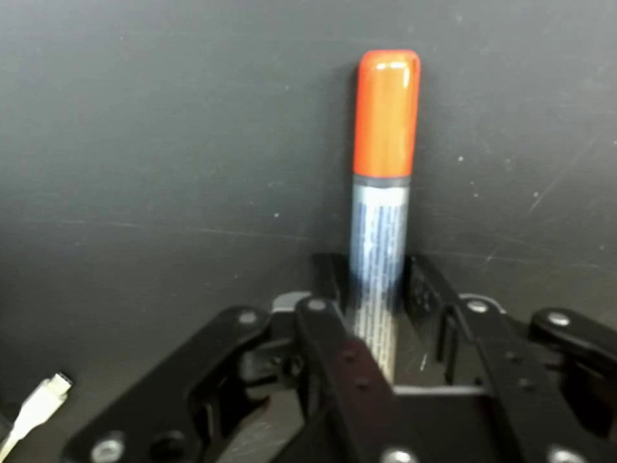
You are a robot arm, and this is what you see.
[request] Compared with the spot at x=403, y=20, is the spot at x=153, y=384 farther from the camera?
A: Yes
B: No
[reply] B
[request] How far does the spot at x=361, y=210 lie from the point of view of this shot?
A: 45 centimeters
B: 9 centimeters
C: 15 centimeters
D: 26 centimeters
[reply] C
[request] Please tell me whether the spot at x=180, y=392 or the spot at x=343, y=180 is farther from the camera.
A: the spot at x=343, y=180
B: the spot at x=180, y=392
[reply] A
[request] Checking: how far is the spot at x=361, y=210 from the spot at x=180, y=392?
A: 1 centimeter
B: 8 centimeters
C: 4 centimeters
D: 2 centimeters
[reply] B
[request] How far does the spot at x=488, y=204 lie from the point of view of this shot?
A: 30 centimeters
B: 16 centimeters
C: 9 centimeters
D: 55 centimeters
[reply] B
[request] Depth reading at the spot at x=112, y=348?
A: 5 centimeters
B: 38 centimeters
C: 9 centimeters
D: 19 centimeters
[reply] D
